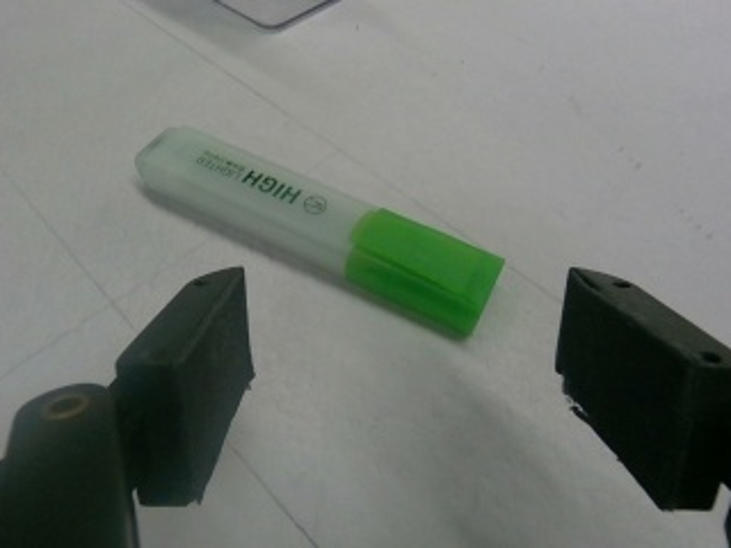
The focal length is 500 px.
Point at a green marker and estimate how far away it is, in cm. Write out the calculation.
Position in the image: (391, 256)
Edges: (299, 255), (331, 189)
Apparent span = √((331 − 299)² + (255 − 189)²) = 73 px
True span ≈ 2.2 cm
Depth = focal length × true span / apparent span = 500 × 2.2 / 73 = 15.1 cm
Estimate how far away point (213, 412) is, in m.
0.079
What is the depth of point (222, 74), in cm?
20.6
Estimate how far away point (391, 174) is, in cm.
17.6
